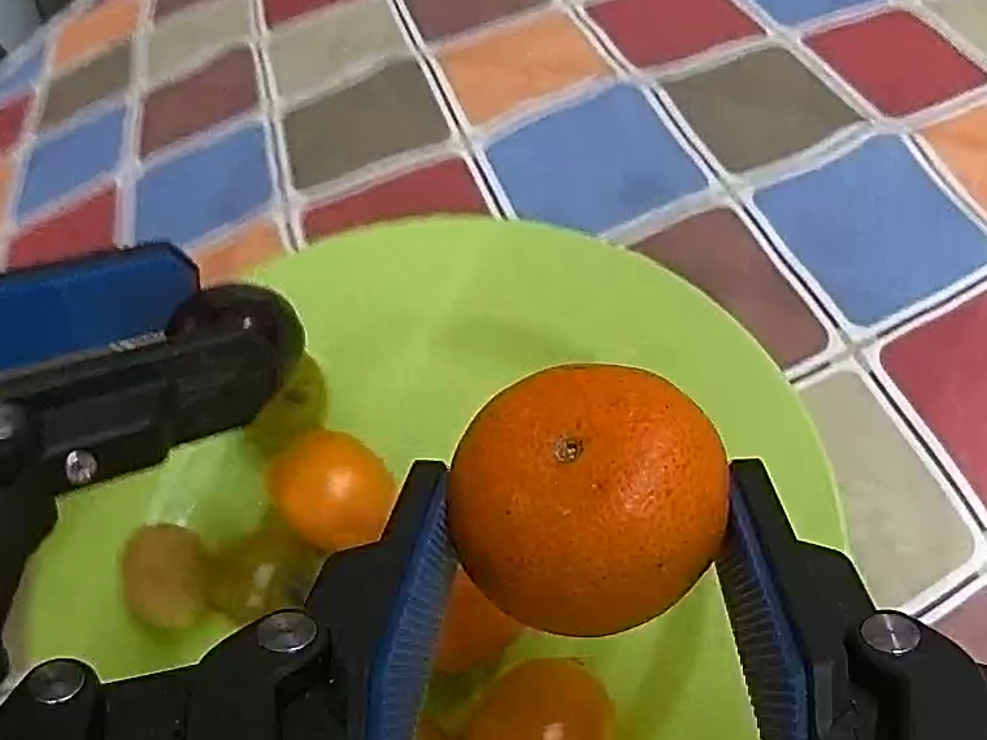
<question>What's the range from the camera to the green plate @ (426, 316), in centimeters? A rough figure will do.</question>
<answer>about 24 cm</answer>
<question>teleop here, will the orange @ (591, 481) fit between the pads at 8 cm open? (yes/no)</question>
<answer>yes</answer>
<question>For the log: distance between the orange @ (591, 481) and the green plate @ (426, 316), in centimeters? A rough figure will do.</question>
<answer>about 15 cm</answer>
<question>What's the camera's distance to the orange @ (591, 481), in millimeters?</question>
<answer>about 99 mm</answer>
